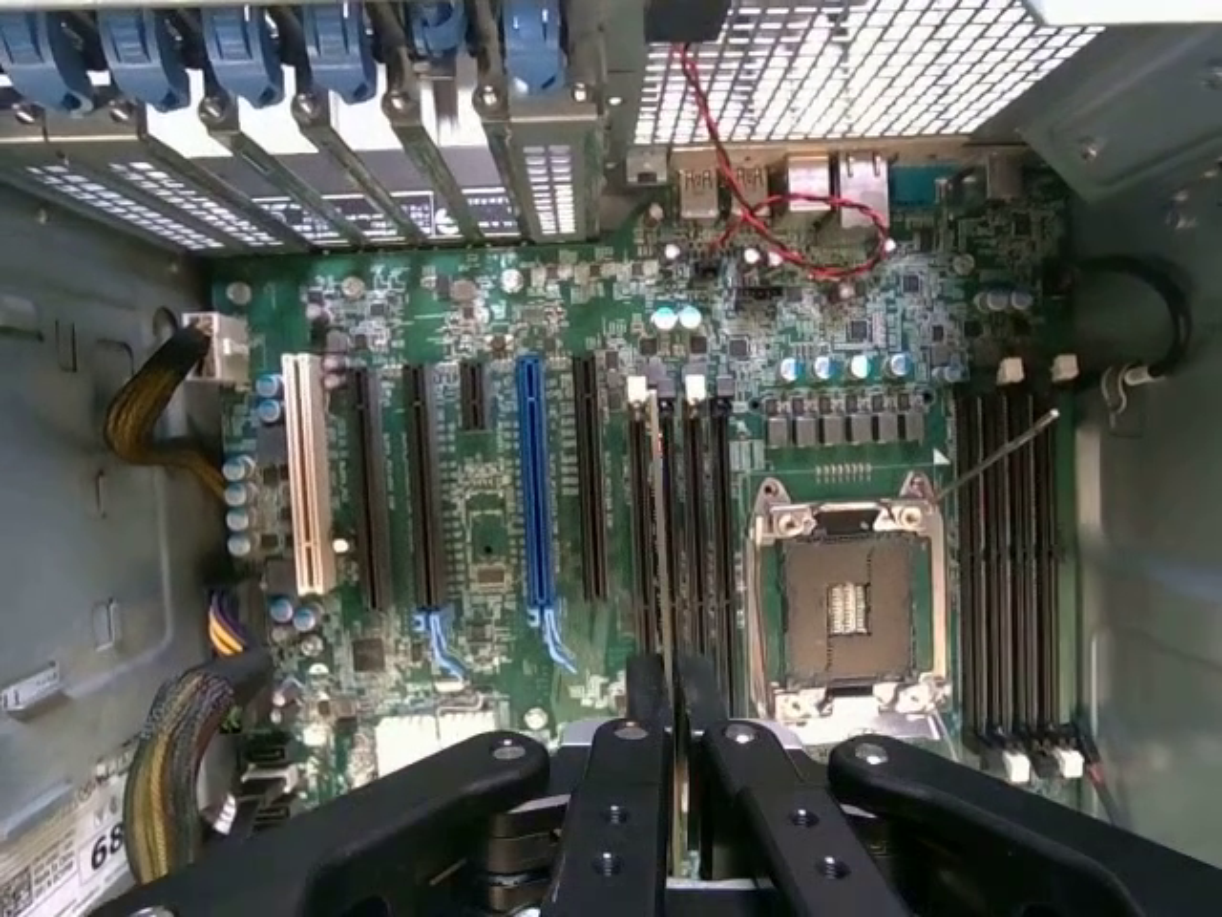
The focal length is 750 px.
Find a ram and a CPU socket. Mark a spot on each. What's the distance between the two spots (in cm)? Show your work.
Ram: at (665, 553), depth ≈ 28.3 cm
CPU socket: at (850, 614), depth ≈ 29.0 cm
Gap in the image plane ≈ 7.6 cm
Depth gap = 29.0 − 28.3 = 0.7 cm
Straight-line distance = √(gap in the image plane² + depth gap²) = √(7.6² + 0.7²) = 7.6 cm
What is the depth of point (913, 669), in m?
0.291
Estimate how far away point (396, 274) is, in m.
0.281
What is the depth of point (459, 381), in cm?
27.6
